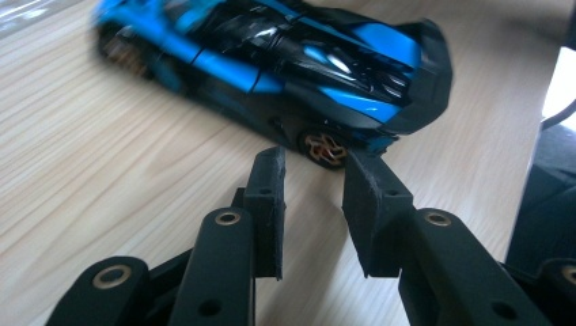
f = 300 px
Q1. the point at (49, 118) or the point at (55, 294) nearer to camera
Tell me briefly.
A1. Looks like the point at (55, 294).

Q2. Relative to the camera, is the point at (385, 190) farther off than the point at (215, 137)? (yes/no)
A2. no

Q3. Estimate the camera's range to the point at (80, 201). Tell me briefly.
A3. 10.2 centimetres.

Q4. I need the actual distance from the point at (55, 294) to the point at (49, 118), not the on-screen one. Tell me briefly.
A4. ~6.8 centimetres

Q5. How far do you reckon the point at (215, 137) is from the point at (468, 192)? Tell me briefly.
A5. Best guess: 10.8 centimetres.

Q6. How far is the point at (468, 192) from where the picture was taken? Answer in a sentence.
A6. The camera is 12.3 centimetres from the point at (468, 192).

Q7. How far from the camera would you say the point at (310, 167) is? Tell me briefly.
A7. 12.0 centimetres, roughly.

